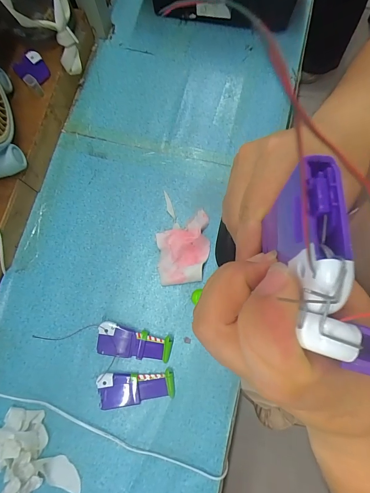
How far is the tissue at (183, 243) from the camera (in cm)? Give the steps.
Endpoints: (199, 210), (199, 281)
Real size: about 12.2 cm
Size in pixels = 281 - 210 = 71 px
Focal length: about 290 px
Depth = focal length * real size / size in pixels = 290 * 12.2 / 71 = 49.8 cm
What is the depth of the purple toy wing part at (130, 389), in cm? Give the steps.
Endpoints: (98, 392), (174, 381)
Real size: about 12.2 cm
Size in pixels = sqrt((174 - 98)^2 + (392 - 381)^2) = 77 px
Depth = focal length * real size / size in pixels = 290 * 12.2 / 77 = 45.9 cm
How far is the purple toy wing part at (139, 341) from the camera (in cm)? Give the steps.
Endpoints: (97, 337), (171, 349)
Real size: about 12.1 cm
Size in pixels = sqrt((171 - 97)^2 + (349 - 337)^2) = 75 px
Depth = focal length * real size / size in pixels = 290 * 12.1 / 75 = 46.8 cm
